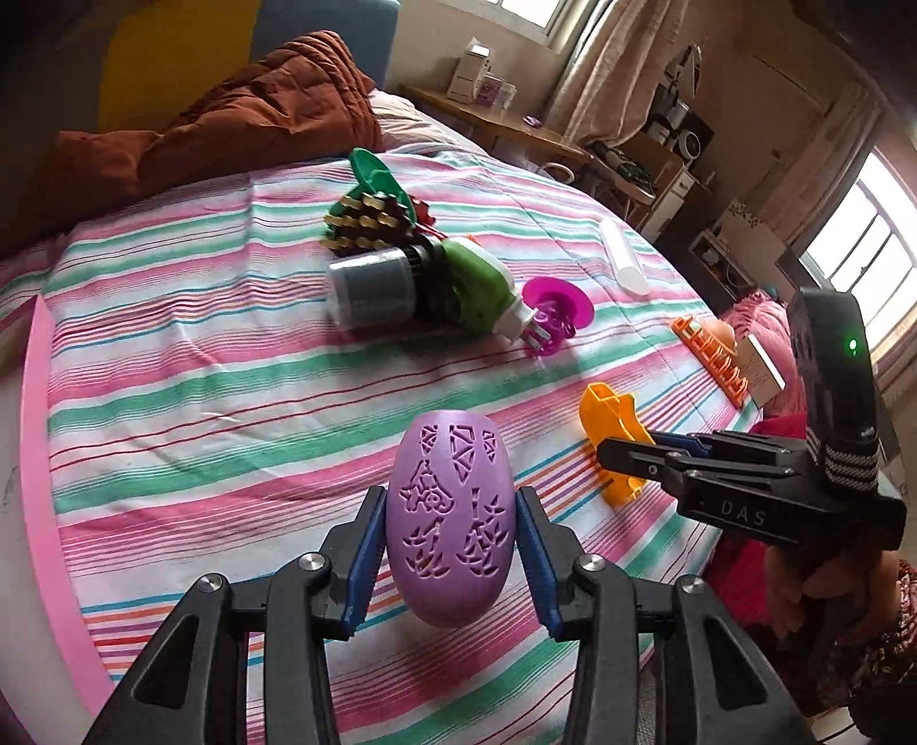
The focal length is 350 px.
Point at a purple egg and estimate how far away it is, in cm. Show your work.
Position in the image: (450, 508)
Opposite edges: (386, 517), (515, 520)
Span in the image = √((515 - 386)² + (520 - 517)²) = 129 px
Real span ≈ 3.9 cm
Depth = focal length × real span / span in the image = 350 × 3.9 / 129 = 10.6 cm
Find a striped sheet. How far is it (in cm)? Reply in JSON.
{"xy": [218, 425], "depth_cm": 13.9}
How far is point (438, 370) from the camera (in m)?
0.20
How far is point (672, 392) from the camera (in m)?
0.28
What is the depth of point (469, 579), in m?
0.09
